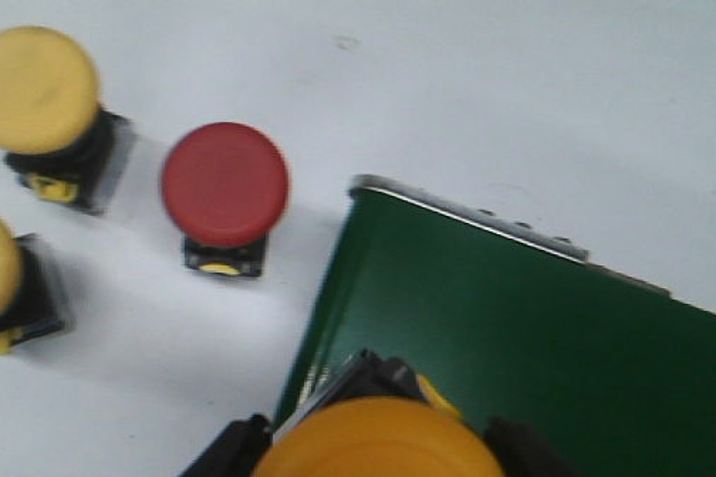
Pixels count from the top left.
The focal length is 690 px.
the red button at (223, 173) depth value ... 8.2 in
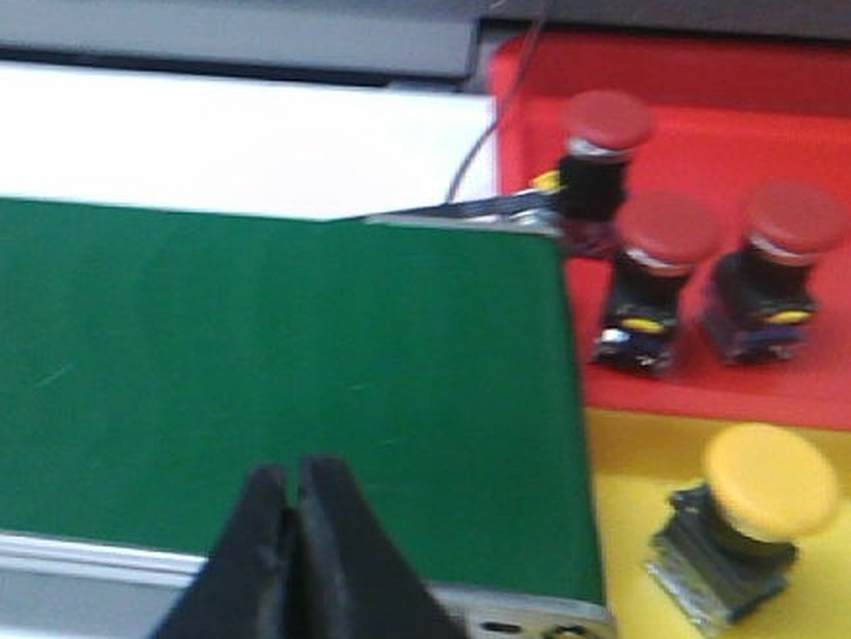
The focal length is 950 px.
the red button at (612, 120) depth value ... 15.9 in
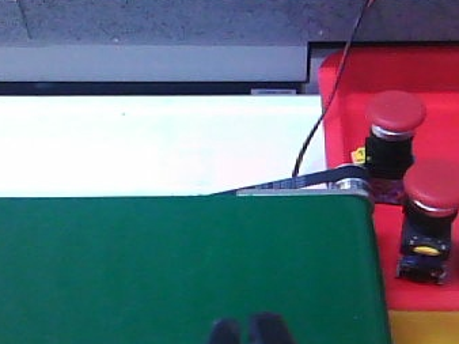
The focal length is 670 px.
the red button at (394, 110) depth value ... 16.7 in
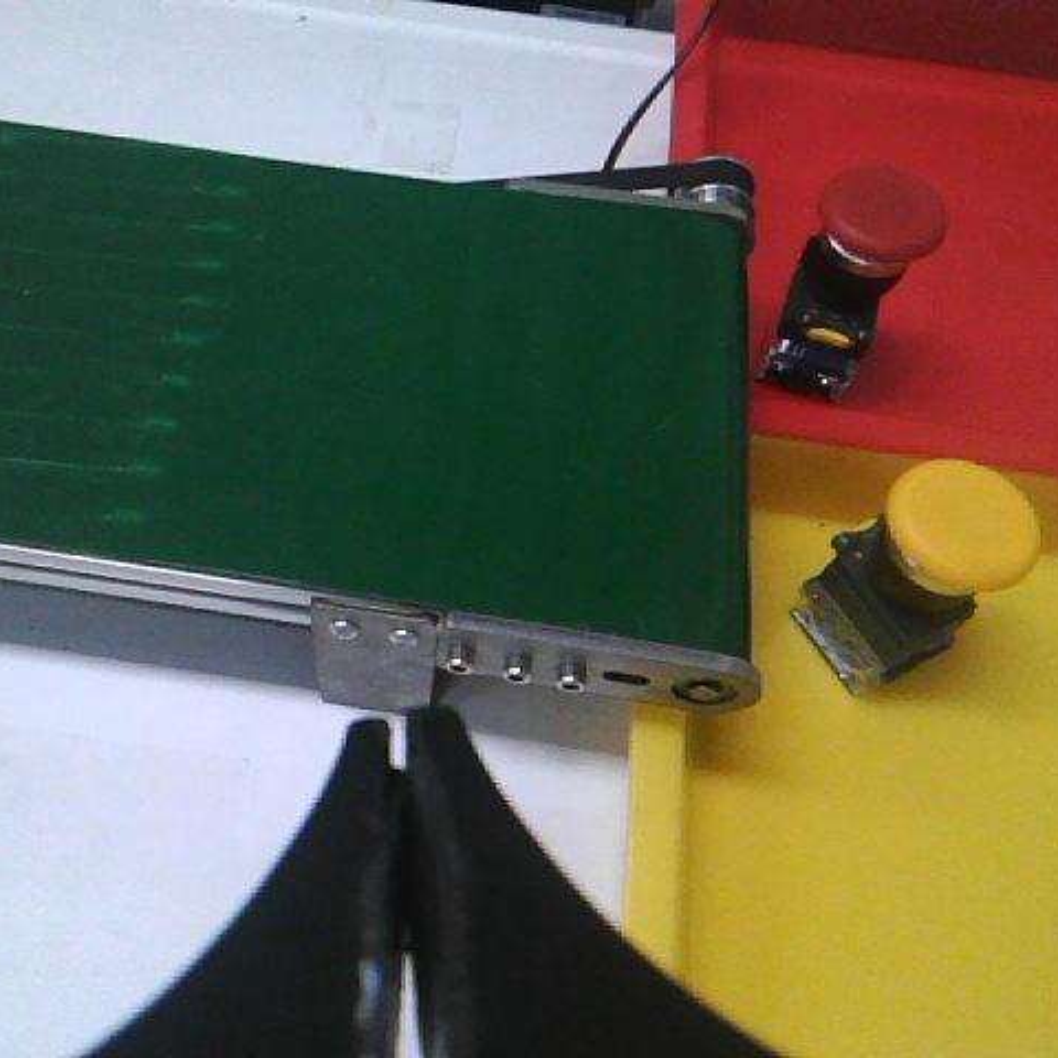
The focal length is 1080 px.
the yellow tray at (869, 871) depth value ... 12.2 in
